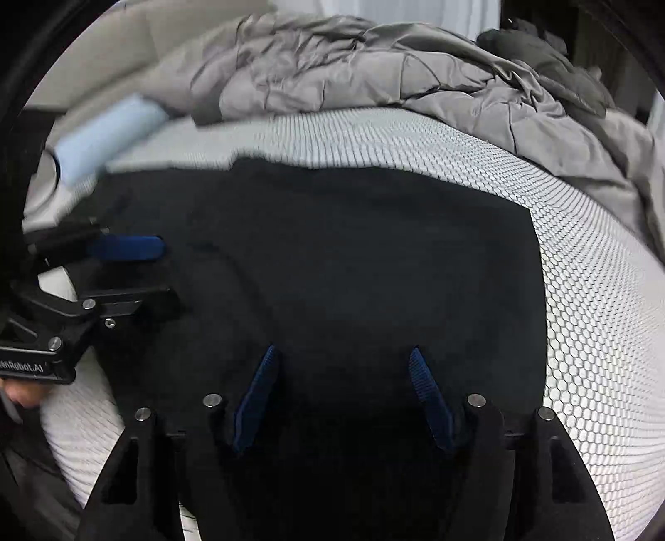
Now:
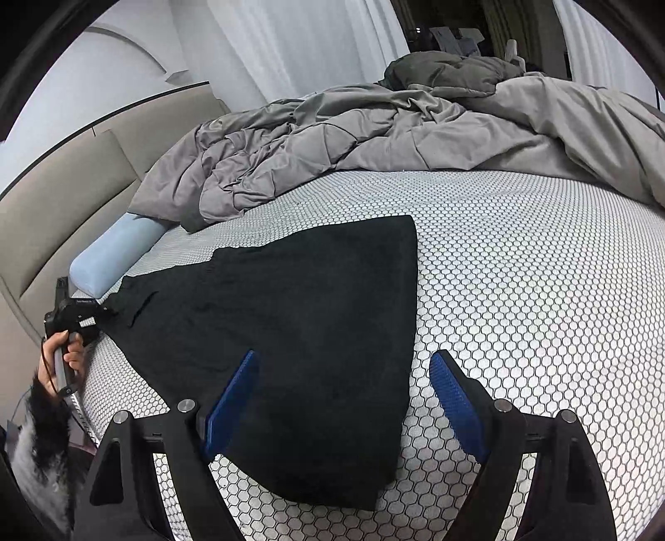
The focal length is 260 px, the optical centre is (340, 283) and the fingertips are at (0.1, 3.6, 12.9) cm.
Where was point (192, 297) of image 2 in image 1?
[191, 224]
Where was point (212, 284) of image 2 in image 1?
[221, 212]
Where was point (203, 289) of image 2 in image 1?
[208, 216]
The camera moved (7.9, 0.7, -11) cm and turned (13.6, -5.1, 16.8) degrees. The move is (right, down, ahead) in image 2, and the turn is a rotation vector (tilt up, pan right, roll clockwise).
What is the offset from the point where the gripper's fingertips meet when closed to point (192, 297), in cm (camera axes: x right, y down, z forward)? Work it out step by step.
In image 1: (191, 224)
Lens distortion: too large to triangulate
Estimated depth ≈ 29.7 cm
Right of the camera ≈ -19.2 cm
Down from the camera ≈ 1.8 cm
From the fingertips = (right, down, depth) - fingertips = (-19.2, 1.8, 29.7) - (0.1, 3.6, 12.9) = (-19.3, -1.8, 16.8) cm
Would closing now pinch that exact spot? no
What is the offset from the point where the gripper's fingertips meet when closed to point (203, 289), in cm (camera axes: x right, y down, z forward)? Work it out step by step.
In image 1: (208, 216)
Lens distortion: large, but it mostly cancels out here
Without the rotation = (208, 216) rotated by (-13.6, 5.1, -16.8) degrees = (233, 315)
Parallax in x = 233 - 203 = 30 px
Pixels from centre = 233 - 340 = -107 px
Depth = (focal length · move right - pixels from centre · move ahead) / parallax = (260 · 7.9 - (-107) · (-11)) / 30 = (2054 - 1177) / 30 = 877 / 30 = 29.2 cm
Right of the camera ≈ -17.1 cm
Down from the camera ≈ 0.8 cm
From the fingertips = (right, down, depth) - fingertips = (-17.1, 0.8, 29.2) - (0.1, 3.6, 12.9) = (-17.2, -2.8, 16.3) cm
Would closing now pinch that exact spot? no
